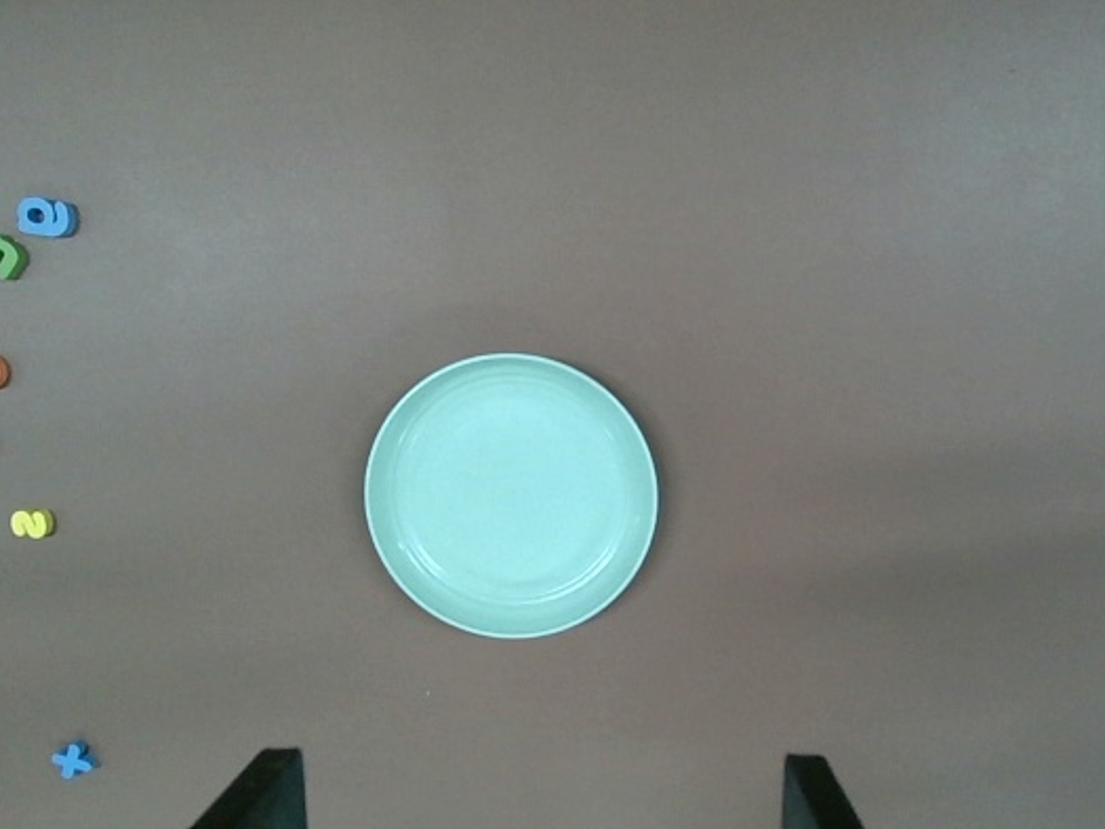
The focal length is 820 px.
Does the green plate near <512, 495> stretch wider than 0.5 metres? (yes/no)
no

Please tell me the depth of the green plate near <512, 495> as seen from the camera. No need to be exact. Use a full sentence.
As far as I can tell, the green plate near <512, 495> is 0.57 metres from the camera.

